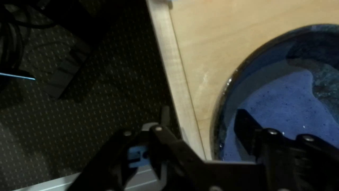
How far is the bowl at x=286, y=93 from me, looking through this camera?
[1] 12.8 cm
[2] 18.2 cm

[2] 18.2 cm

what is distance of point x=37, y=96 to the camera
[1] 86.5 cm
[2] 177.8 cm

[1] 86.5 cm

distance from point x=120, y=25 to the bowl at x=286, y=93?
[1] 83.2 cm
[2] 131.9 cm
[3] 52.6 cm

[1] 83.2 cm

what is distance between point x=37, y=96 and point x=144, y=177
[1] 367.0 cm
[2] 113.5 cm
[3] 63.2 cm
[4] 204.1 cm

[3] 63.2 cm

